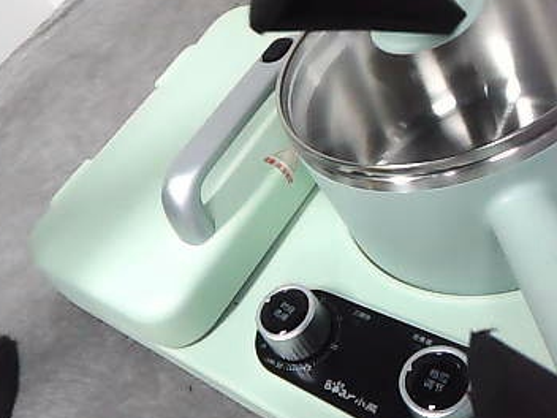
What lateral offset separates the pot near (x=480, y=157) from the gripper's fingertips, in inches? -> Right: 3.5 inches
Where along the depth axis is the pot, counting from the camera, in inches? -> ~10.5 inches
